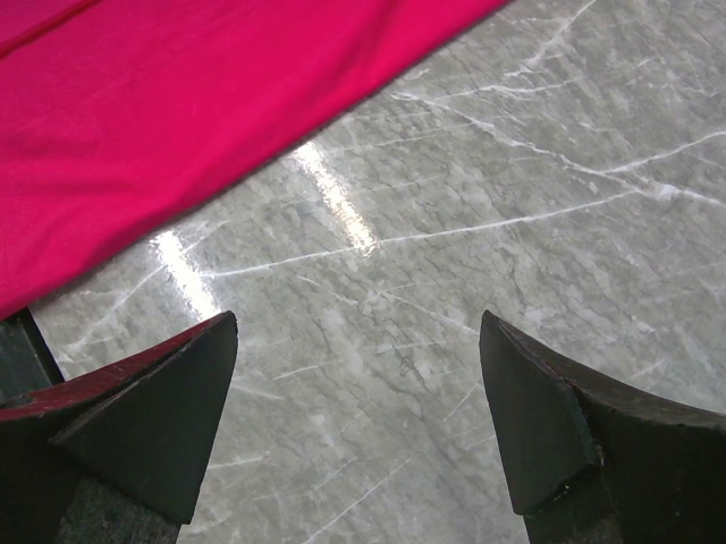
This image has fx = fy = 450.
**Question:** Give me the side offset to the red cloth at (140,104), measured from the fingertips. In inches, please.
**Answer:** left 6.6 inches

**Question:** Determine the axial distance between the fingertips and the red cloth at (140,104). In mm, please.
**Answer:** 218 millimetres

